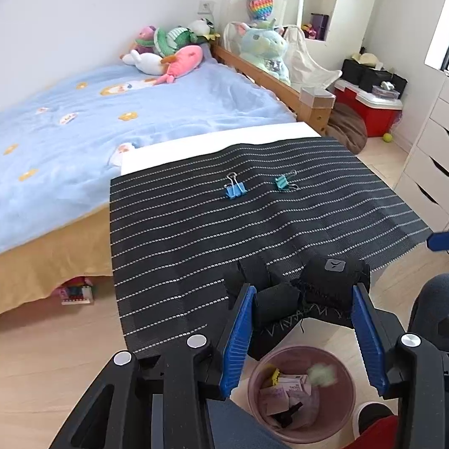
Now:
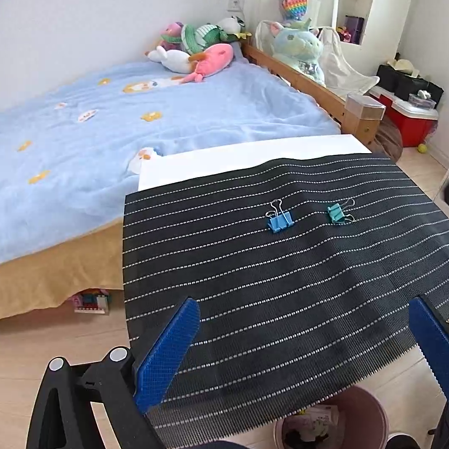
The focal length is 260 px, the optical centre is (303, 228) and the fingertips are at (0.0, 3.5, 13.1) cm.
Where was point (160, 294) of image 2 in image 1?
[140, 257]
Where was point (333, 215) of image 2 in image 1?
[279, 184]
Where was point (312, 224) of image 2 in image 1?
[261, 192]
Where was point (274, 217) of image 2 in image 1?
[230, 187]
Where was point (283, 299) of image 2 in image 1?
[233, 248]
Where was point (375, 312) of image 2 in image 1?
[312, 255]
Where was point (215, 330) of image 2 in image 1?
[182, 280]
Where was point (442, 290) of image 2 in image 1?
[377, 242]
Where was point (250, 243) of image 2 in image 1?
[210, 208]
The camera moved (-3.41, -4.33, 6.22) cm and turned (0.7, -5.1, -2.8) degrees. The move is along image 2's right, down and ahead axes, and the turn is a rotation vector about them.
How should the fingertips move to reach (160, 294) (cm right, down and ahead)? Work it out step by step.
Same point in image 1: (140, 257)
Lens distortion: too large to triangulate
Estimated depth ≈ 21.0 cm
Right of the camera ≈ -13.4 cm
Down from the camera ≈ 6.2 cm
From the fingertips = (right, down, depth) - fingertips = (-13.4, 6.2, 21.0) - (0.0, 3.5, 13.1) = (-13.4, 2.7, 7.9) cm
Between the fingers? no
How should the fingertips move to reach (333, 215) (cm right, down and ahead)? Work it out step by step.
Same point in image 1: (279, 184)
Lens distortion: small
With the camera's turn undone = (279, 184) rotated by (-0.7, 5.1, 2.8) degrees = (304, 187)
Parallax in x = 304 - 333 = -29 px
Pixels from centre = 304 - 303 = 1 px
Depth = (focal length * move right - pixels from centre * move ahead) / parallax = (260 * (-3.41) - 1 * 6.22) / (-29) = (-886.6 - 6.22) / (-29) = -892.82 / (-29) = 30.8 cm
Right of the camera = (x - centre x) * depth / focal length = (333 - 303) * 30.8 / 260 = 3.6 cm
Down from the camera = (y - centre y) * depth / focal length = (215 - 228) * 30.8 / 260 = -1.5 cm
From the fingertips = (right, down, depth) - fingertips = (3.6, -1.5, 30.8) - (0.0, 3.5, 13.1) = (3.6, -5.0, 17.7) cm
Between the fingers? no
